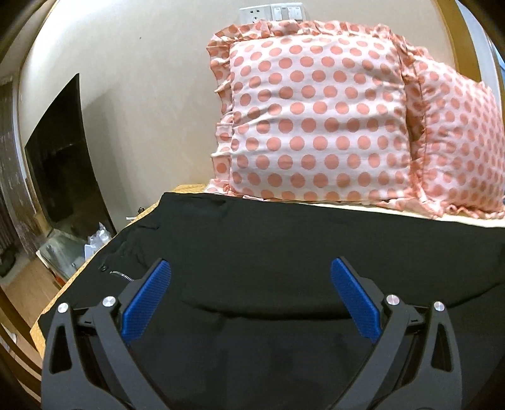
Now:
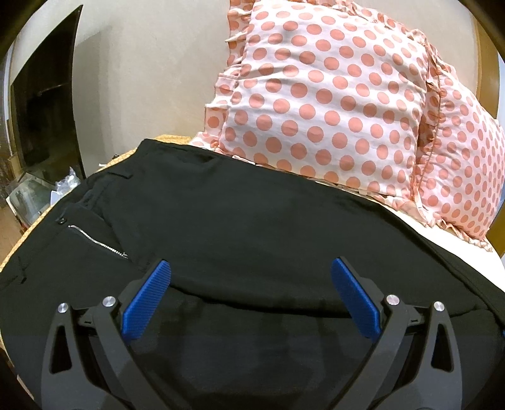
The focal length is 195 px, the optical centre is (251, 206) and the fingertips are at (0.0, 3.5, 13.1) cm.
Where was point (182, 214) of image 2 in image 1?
[203, 252]
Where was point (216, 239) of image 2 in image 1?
[231, 267]
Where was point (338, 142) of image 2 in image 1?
[331, 163]
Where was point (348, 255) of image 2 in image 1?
[350, 258]
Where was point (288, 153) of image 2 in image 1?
[289, 184]
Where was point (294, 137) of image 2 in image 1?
[291, 170]
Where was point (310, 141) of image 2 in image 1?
[305, 169]
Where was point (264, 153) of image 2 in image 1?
[269, 189]
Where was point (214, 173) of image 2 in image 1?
[228, 214]
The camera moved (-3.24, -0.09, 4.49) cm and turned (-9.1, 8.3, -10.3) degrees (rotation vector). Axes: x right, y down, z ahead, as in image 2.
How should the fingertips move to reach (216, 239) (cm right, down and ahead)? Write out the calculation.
Match in image 1: (231, 267)
Lens distortion: small
Corrected for the turn = (231, 267) rotated by (9.1, -8.3, 10.3) degrees = (195, 229)
Shift in x = 195 − 216 = -21 px
Pixels from centre = 195 − 251 = -56 px
Depth = (focal length × move right − pixels from centre × move ahead) / shift = (195 × (-3.24) − (-56) × 4.49) / (-21) = (-631.8 − (-251.44)) / (-21) = -380.36 / (-21) = 18.1 cm
Right of the camera = (x − centre x) × depth / focal length = (216 − 251) × 18.1 / 195 = -3.2 cm
Down from the camera = (y − centre y) × depth / focal length = (239 − 206) × 18.1 / 195 = 3.1 cm
From the fingertips = (right, down, depth) − fingertips = (-3.2, 3.1, 18.1) − (0.0, 3.5, 13.1) = (-3.2, -0.4, 5.0) cm
Between the fingers? no
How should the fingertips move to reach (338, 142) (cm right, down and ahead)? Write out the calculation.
Match in image 1: (331, 163)
Lens distortion: too large to triangulate
Depth by eye ≈ 29.7 cm
Right of the camera ≈ 14.9 cm
Down from the camera ≈ -11.0 cm
From the fingertips = (right, down, depth) − fingertips = (14.9, -11.0, 29.7) − (0.0, 3.5, 13.1) = (14.9, -14.5, 16.6) cm
Between the fingers? no
